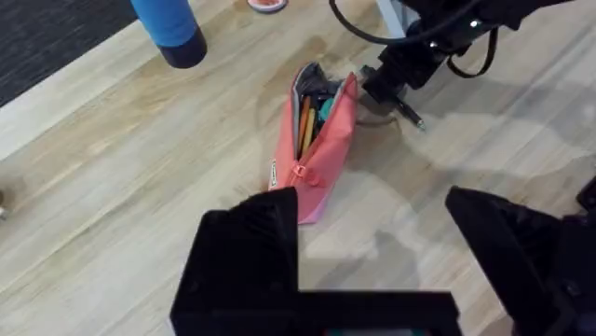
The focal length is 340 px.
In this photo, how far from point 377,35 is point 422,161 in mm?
232

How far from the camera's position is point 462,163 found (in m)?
0.508

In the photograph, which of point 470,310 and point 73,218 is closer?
point 470,310

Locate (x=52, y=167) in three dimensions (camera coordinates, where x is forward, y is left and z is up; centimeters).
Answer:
(52.3, 37.5, 0.6)

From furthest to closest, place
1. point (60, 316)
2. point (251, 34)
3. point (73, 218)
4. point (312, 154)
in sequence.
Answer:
point (251, 34) → point (73, 218) → point (60, 316) → point (312, 154)

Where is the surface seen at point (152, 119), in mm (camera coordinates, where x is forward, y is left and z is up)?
(544, 229, 84)

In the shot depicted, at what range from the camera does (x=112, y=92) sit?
0.561 meters

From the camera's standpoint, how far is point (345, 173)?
50.8cm

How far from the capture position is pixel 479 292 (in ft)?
1.489

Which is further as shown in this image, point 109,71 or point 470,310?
point 109,71

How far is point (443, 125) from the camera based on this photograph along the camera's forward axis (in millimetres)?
527

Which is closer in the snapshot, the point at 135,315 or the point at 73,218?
the point at 135,315

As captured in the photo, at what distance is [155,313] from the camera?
1.496ft

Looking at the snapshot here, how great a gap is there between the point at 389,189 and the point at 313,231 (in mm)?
128

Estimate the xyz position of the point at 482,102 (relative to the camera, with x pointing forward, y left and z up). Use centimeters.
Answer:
(53.8, -29.7, 11.0)

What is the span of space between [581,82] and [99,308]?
801 mm

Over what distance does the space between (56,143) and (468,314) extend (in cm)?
65.5

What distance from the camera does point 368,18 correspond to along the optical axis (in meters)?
0.591

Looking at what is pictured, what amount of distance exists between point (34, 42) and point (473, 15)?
198.2 cm

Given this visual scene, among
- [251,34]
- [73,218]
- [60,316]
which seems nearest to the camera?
[60,316]

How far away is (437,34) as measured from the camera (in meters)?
0.371

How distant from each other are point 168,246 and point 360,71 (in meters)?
0.404

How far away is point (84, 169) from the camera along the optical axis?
521mm
